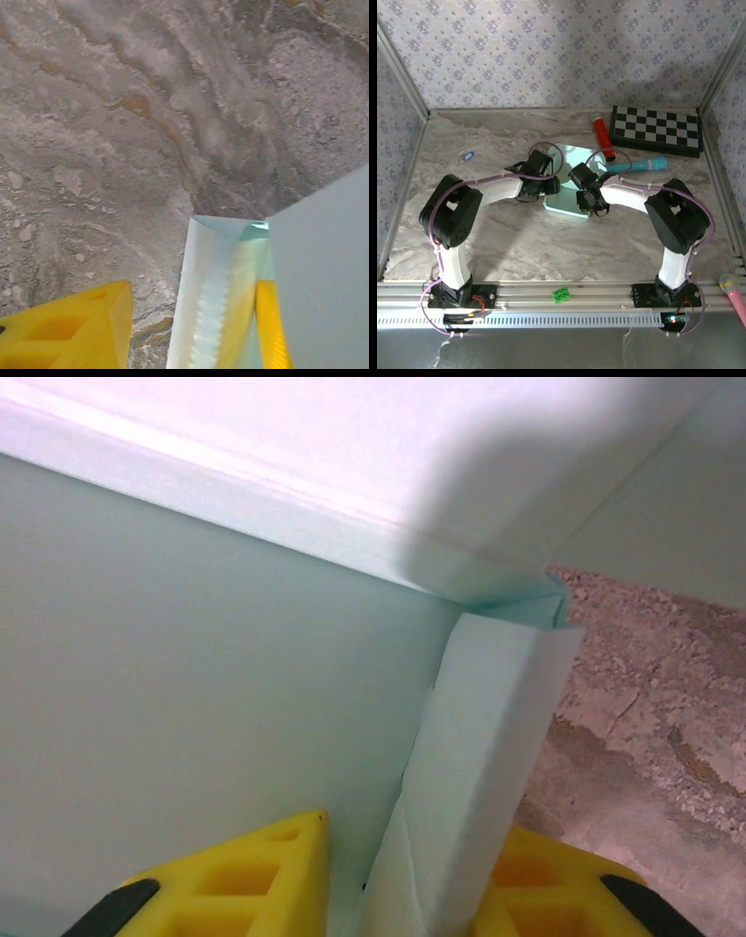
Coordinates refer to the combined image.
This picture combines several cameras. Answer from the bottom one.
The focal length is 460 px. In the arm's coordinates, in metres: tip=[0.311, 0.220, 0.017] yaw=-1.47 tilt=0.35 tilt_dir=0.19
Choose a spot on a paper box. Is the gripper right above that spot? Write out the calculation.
Paper box: pixel (175, 668)
Spot straight below the gripper: (379, 829)
Gap right in the picture ≈ -0.040 m
Gap up in the picture ≈ 0.035 m
Picture right, in the arm's axes = (cos(yaw), sin(yaw)) = (cos(-1.47), sin(-1.47)) = (0.101, -0.995)
Picture up, in the arm's axes = (-sin(yaw), cos(yaw)) = (0.995, 0.101)
Move = gap right × picture right + gap up × picture up = -0.040 × (0.101, -0.995) + 0.035 × (0.995, 0.101) = (0.031, 0.043) m
Goal = tip + move = (0.311, 0.220) + (0.031, 0.043) = (0.342, 0.263) m
Distance to move = √(0.031² + 0.043²) = 0.053 m
Lined up (within 0.02 m)? 0.053 ≥ 0.02, so no
